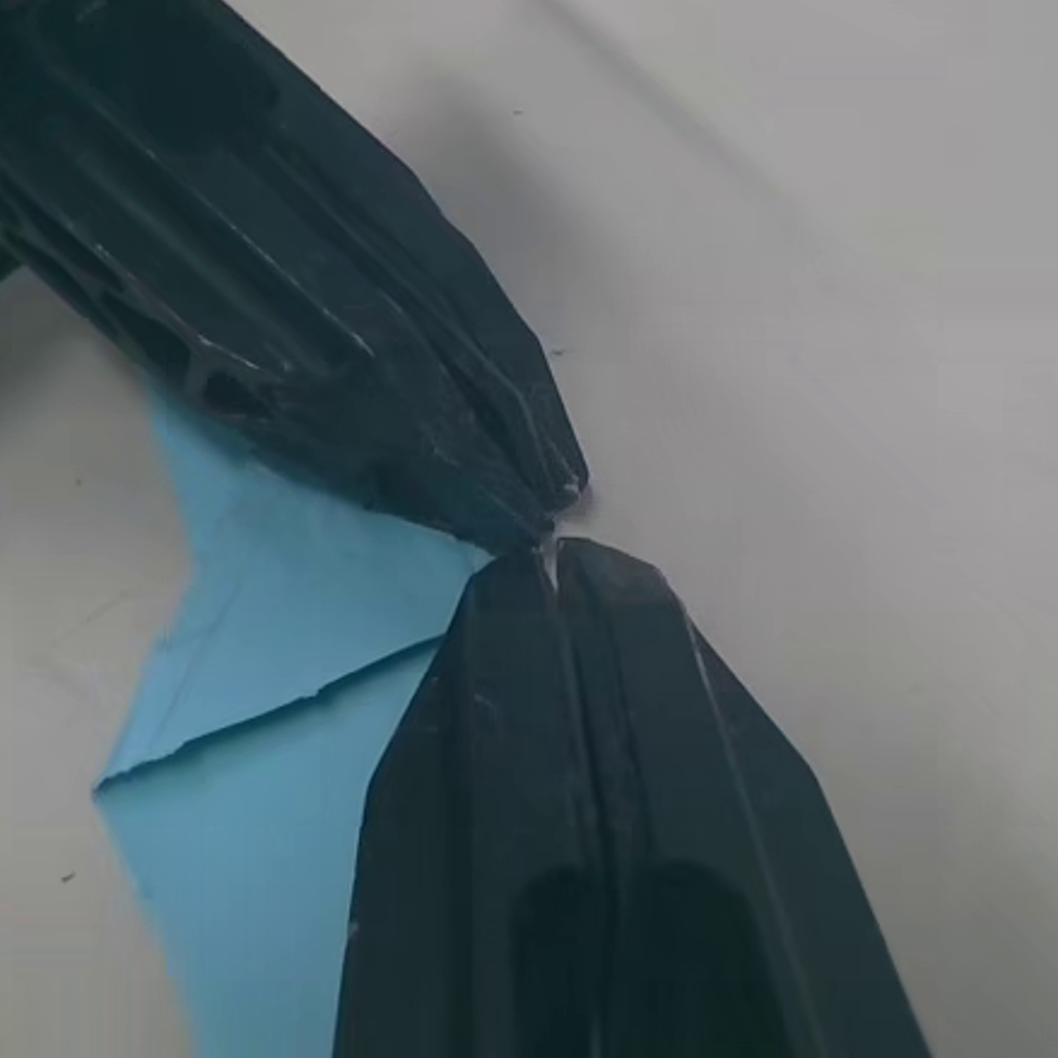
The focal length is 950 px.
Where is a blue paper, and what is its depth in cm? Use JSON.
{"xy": [251, 743], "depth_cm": 9.3}
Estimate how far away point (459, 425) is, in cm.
9.7
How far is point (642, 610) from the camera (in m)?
0.076
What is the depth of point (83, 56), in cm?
9.9
